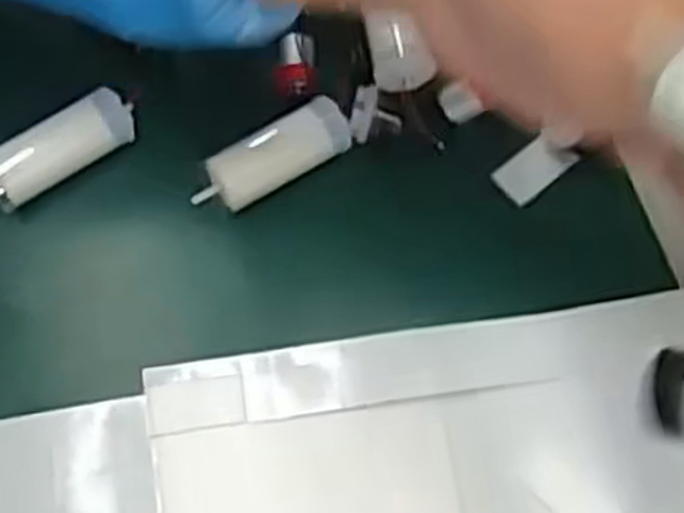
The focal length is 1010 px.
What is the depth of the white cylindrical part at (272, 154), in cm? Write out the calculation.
Endpoints: (192, 203), (345, 116)
Physical size ≈ 6.1 cm
Size in pixels = sqrt((345 - 192)^2 + (203 - 116)^2) = 176 px
Depth = focal length * physical size / size in pixels = 1010 * 6.1 / 176 = 35.0 cm
